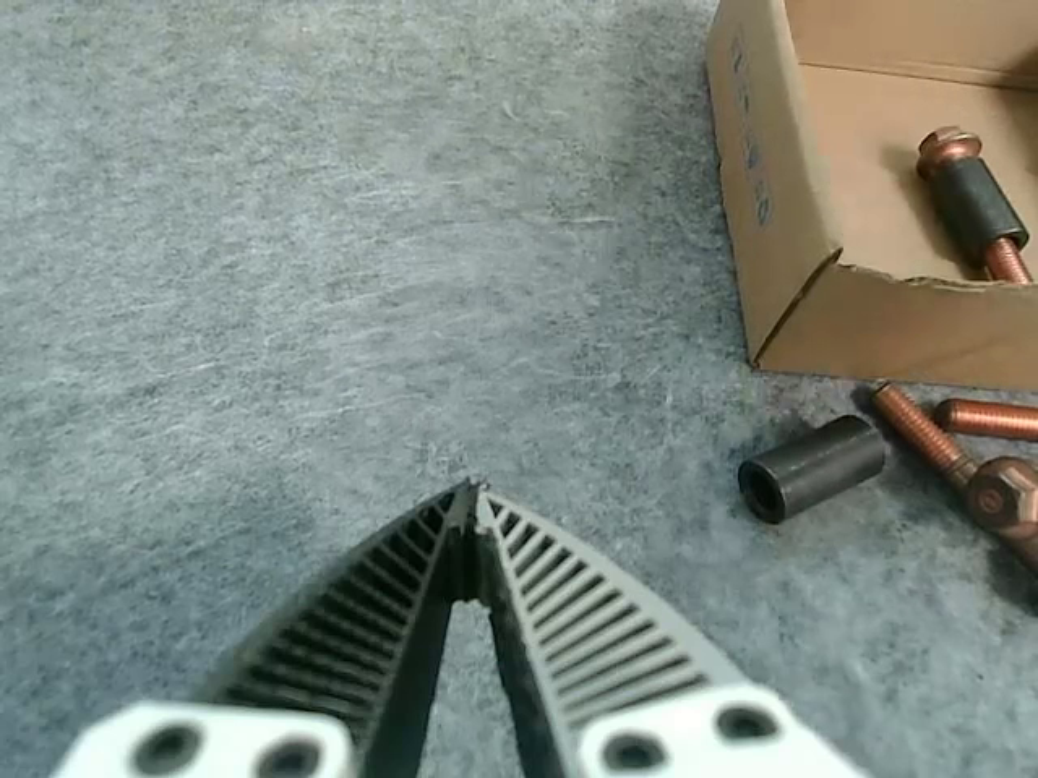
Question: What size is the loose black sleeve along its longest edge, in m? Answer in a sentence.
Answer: The span of the loose black sleeve along its longest direction is 0.039 m.

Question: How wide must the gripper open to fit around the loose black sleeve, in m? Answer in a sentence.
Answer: The width across the loose black sleeve works out to 0.017 m.

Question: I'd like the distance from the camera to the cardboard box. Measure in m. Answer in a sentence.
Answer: The distance between the lens and the cardboard box is 0.215 m.

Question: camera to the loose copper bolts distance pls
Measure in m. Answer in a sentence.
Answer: The camera sees the loose copper bolts at a depth of 0.203 m.

